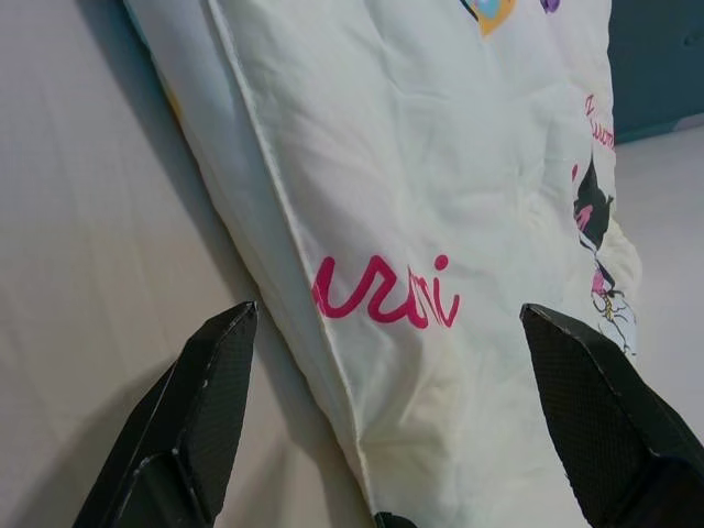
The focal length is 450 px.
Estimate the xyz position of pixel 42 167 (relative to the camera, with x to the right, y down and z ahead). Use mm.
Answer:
(-76, -24, 111)

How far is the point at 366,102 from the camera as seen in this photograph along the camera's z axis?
0.482 ft

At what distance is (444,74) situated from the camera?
186mm

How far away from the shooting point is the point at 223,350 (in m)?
0.086

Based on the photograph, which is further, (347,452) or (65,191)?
(347,452)

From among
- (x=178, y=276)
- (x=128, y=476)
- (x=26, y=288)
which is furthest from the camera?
(x=178, y=276)

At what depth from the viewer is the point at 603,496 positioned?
0.077 m

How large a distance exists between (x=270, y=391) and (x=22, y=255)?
88 mm

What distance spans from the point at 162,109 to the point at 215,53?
0.100 ft

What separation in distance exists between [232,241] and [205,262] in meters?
0.014

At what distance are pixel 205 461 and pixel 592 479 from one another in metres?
0.067

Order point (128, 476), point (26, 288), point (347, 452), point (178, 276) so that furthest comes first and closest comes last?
point (347, 452)
point (178, 276)
point (26, 288)
point (128, 476)

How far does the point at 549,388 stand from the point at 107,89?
139 mm

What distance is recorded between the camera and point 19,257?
103 mm

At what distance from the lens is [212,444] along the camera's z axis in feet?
0.257

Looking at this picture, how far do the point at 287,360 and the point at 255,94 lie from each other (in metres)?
0.095

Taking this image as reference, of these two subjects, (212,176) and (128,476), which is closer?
(128,476)

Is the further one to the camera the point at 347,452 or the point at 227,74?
the point at 347,452

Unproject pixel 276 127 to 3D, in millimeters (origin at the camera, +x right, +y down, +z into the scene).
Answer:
(-20, -38, 123)

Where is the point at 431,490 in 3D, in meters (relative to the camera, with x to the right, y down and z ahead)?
(0.030, 0.083, 0.168)

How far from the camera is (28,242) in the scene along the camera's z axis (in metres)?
0.105

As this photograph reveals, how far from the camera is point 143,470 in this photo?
0.208 feet

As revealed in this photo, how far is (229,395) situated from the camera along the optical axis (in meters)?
0.088
